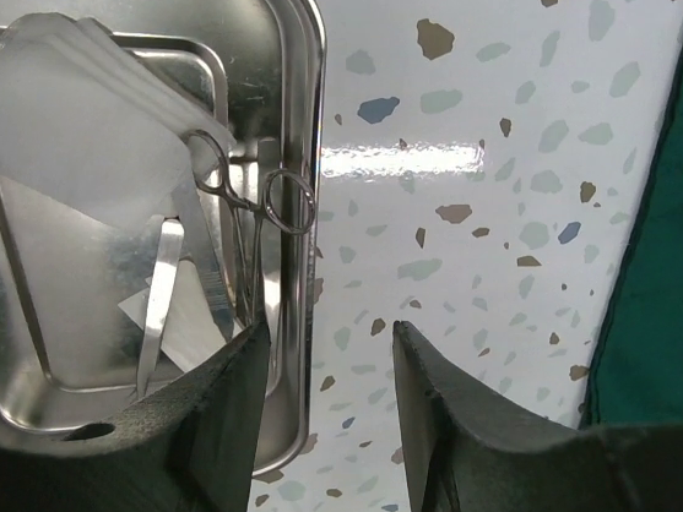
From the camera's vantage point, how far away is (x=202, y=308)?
0.241m

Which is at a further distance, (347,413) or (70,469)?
(347,413)

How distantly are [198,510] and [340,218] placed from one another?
0.572 ft

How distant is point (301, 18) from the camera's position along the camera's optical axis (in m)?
0.152

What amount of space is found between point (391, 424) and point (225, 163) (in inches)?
8.56

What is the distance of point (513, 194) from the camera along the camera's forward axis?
0.255 m

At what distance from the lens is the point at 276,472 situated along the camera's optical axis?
32.2cm

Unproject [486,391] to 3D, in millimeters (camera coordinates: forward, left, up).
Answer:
(91, -28, -26)

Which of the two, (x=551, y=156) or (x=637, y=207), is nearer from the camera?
(x=551, y=156)

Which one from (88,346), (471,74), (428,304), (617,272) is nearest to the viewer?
(471,74)

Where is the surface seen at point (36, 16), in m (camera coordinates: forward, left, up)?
(0.167, 0.106, 0.084)

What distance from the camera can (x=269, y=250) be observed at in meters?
0.237

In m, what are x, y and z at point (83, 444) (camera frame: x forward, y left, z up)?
(0.062, 0.033, -0.024)

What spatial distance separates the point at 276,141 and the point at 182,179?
4.5 cm

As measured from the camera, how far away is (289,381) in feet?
0.837

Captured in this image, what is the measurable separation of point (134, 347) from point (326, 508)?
203 mm

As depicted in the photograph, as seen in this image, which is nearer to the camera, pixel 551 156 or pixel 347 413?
pixel 551 156

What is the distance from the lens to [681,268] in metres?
0.312

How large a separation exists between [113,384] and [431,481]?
221 mm

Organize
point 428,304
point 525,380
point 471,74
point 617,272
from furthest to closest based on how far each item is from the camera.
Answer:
point 525,380 > point 617,272 > point 428,304 > point 471,74

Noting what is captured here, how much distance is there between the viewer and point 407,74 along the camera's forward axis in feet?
0.691

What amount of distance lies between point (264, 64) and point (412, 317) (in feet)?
0.533

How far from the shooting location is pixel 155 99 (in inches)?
7.03
